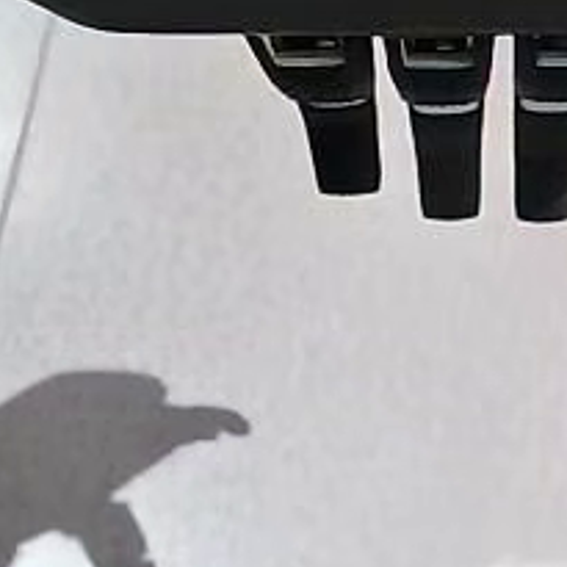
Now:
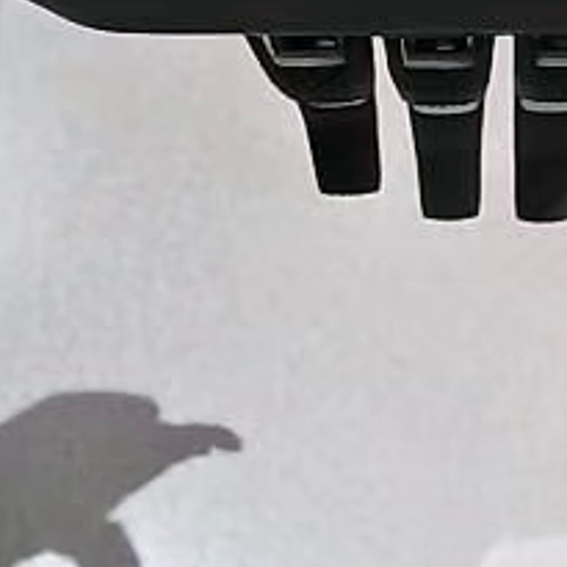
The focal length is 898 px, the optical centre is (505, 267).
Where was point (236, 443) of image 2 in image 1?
[243, 427]
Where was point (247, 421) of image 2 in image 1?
[255, 405]
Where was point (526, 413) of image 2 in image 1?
[546, 432]
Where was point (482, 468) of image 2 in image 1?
[493, 482]
